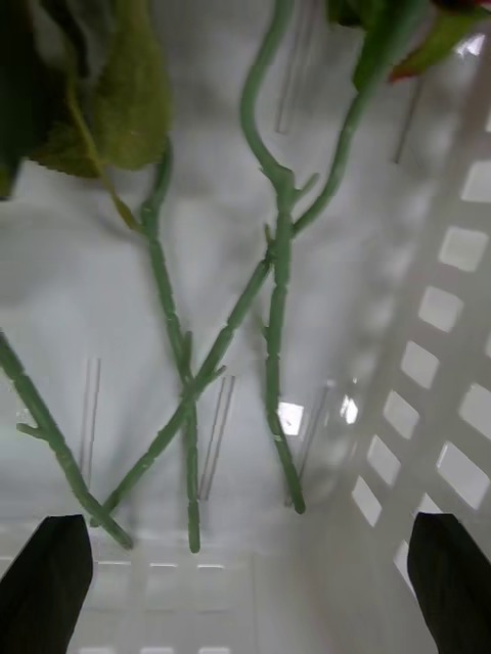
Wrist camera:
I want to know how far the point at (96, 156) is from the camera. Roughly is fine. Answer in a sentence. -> Measured from the camera, the point at (96, 156) is 135 mm away.
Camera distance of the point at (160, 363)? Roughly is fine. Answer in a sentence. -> Seen from the camera, the point at (160, 363) lies at a depth of 180 mm.
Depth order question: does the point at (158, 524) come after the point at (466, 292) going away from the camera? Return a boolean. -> true
